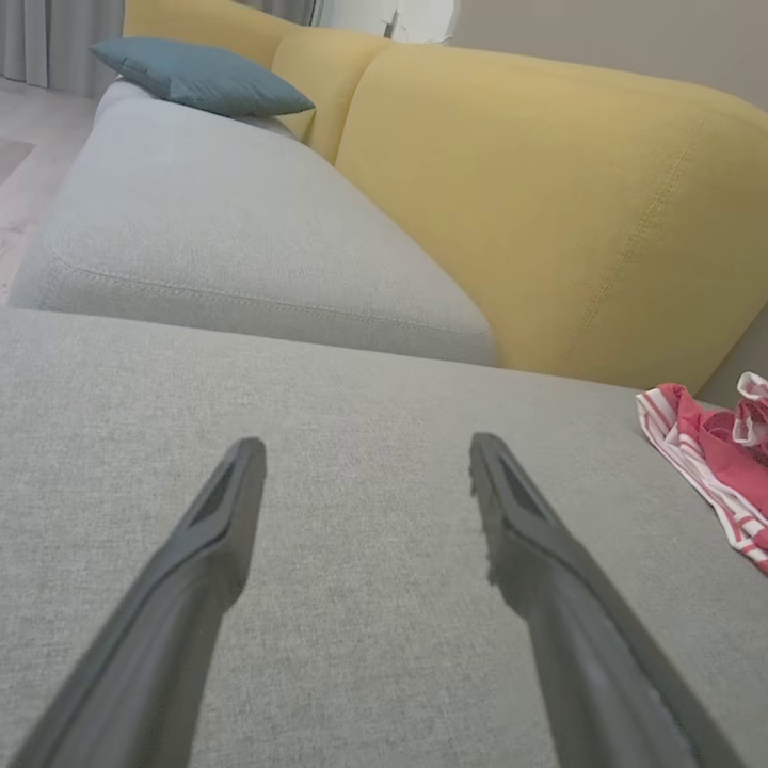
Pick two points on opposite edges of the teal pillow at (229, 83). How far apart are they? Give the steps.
True size ≈ 66.9 cm
Endpoints: (90, 47), (312, 105)
Size in pixels = sqrt((312 - 90)^2 + (105 - 47)^2) = 229 px
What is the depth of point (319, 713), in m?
0.167
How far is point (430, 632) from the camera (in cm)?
20.4
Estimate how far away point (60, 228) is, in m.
0.528
